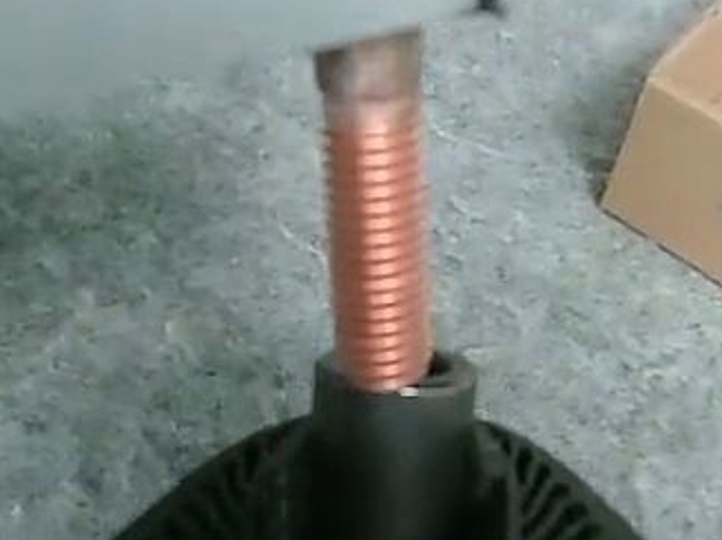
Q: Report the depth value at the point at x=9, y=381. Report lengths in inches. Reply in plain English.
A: In this image, the depth of the point at x=9, y=381 is roughly 9.5 in.
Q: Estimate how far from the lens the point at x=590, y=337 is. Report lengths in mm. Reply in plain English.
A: Measured from the camera, the point at x=590, y=337 is 264 mm away.
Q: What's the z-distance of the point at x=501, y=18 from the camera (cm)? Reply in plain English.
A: The point at x=501, y=18 appears at a camera distance of 35.4 cm.
